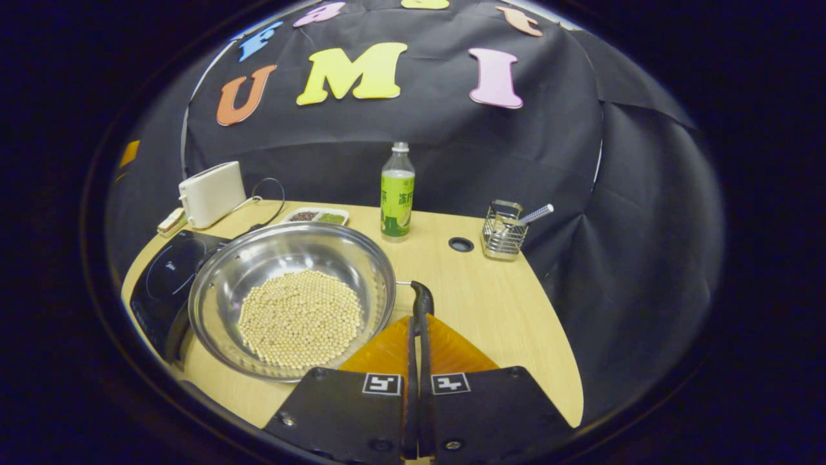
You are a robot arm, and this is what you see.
(1) Does the bottle seen at [397, 170] stretch wider than 3 in?
A: No
B: Yes
Solution: A
(2) Please report the distance between the lens and the bottle seen at [397, 170].
A: 51.4 in
B: 13.7 in
C: 33.1 in
D: 21.3 in
Solution: B
